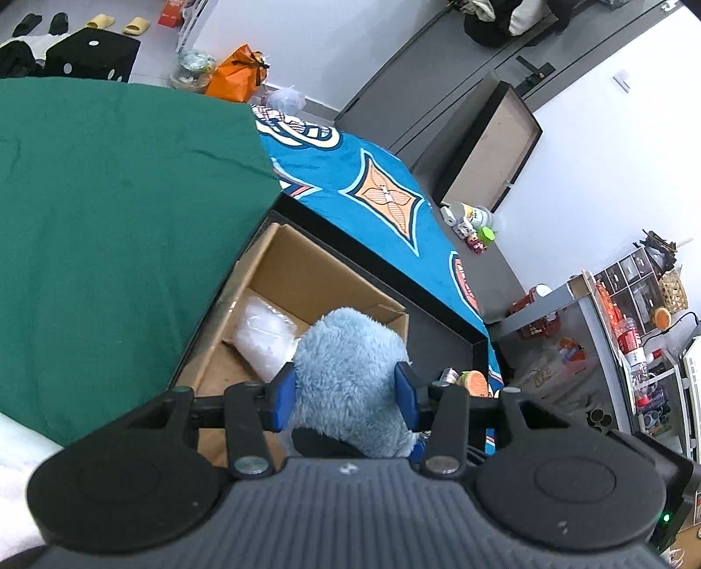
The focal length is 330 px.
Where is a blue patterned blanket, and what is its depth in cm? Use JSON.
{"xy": [373, 188], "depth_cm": 61.8}
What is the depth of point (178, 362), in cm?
26.4
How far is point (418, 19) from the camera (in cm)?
117.4
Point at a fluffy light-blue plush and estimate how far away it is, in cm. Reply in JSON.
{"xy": [348, 376], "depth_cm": 13.9}
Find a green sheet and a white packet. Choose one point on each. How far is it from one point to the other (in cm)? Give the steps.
Green sheet: pixel (109, 219), depth ≈ 27.7 cm
White packet: pixel (265, 337), depth ≈ 27.4 cm
Difference across the image ≈ 22.0 cm
Depth difference = 27.7 - 27.4 = 0.3 cm
Straight-line distance = √(difference across the image² + depth difference²) = √(22.0² + 0.3²) = 22.0 cm
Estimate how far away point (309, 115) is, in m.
1.566
